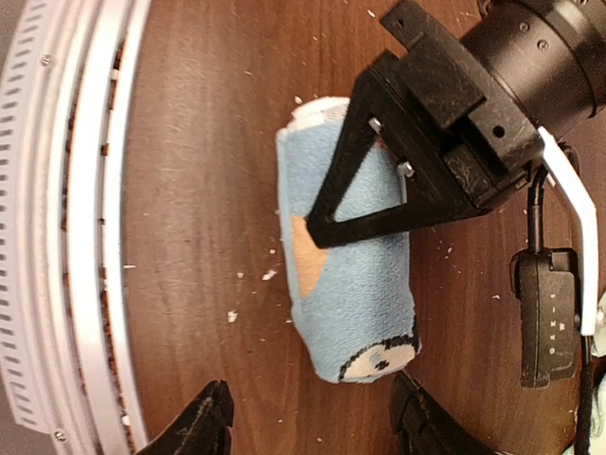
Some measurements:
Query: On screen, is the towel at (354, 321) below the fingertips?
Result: No.
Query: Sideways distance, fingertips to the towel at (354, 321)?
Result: Right: 0.019 m.
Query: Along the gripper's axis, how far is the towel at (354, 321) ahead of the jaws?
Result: 0.046 m.
